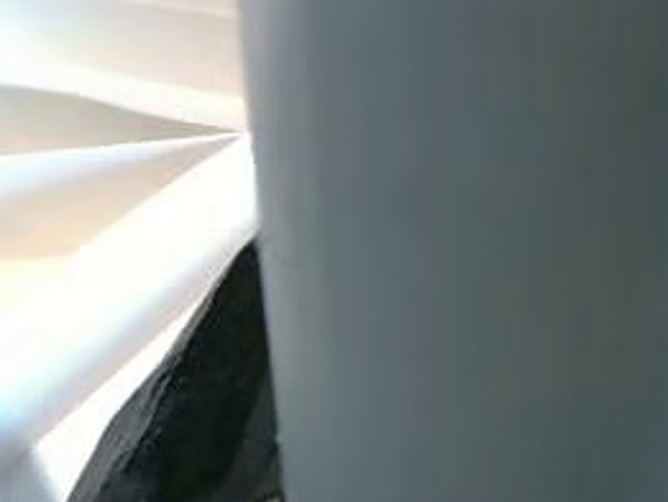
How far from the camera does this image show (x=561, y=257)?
5.1 centimetres

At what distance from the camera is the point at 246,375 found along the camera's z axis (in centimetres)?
7.1

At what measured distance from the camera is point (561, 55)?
0.153 ft

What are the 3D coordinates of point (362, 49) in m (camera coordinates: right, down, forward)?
(0.001, -0.010, 0.053)

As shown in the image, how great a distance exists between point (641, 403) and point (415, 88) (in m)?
0.020

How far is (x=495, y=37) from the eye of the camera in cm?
4.8

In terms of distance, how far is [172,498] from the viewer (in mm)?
66

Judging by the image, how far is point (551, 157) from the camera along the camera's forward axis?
49 mm

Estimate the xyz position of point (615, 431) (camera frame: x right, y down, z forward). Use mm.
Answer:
(15, 9, 54)

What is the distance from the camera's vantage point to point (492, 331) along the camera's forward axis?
0.179 feet

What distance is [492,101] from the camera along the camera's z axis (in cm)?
4.9

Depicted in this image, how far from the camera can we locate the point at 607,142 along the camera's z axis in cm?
4.7

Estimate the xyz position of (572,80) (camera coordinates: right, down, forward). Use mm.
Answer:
(11, -8, 47)
